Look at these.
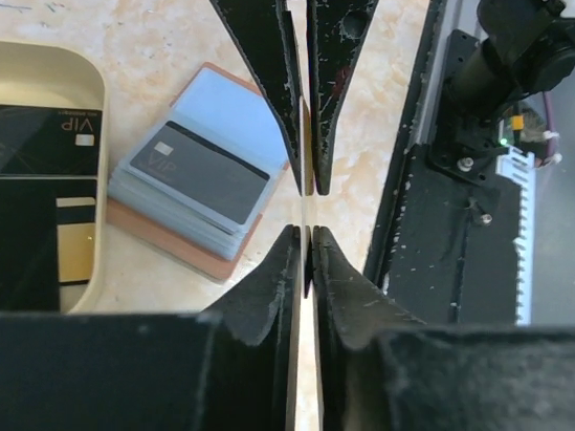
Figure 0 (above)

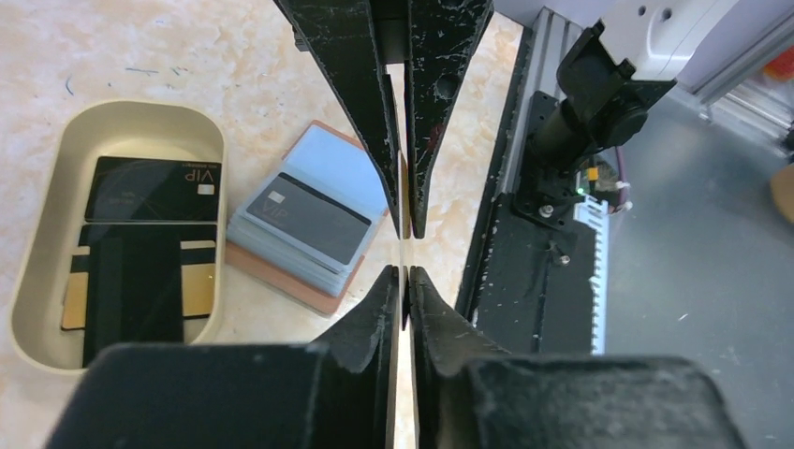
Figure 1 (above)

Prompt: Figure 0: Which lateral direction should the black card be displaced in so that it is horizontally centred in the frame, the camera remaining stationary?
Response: right

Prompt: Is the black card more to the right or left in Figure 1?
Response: left

